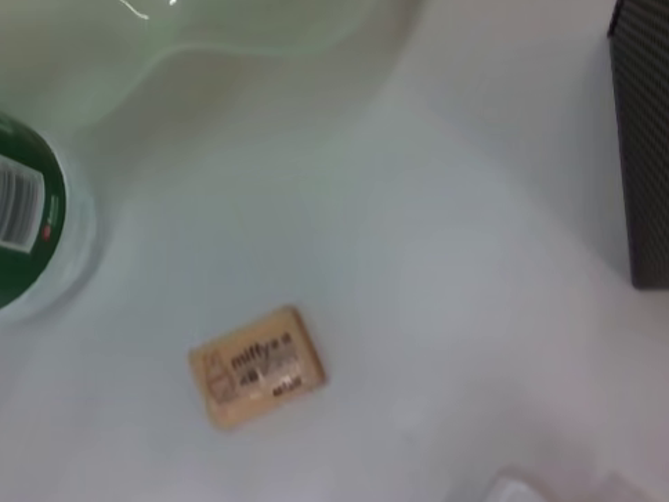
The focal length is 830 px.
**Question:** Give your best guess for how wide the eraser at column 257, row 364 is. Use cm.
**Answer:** 2.2 cm.

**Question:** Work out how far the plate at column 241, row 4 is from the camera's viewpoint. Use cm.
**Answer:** 25.6 cm.

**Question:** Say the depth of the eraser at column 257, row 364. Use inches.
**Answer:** 8.7 in.

